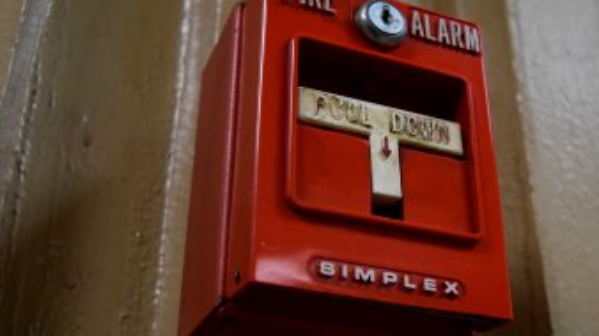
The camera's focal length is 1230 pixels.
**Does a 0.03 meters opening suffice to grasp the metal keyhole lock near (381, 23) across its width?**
Yes

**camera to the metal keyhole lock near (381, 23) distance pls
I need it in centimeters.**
45.5 centimeters

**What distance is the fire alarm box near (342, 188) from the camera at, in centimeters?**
42.4 centimeters

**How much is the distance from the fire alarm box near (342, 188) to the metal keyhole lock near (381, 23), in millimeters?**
69 millimeters

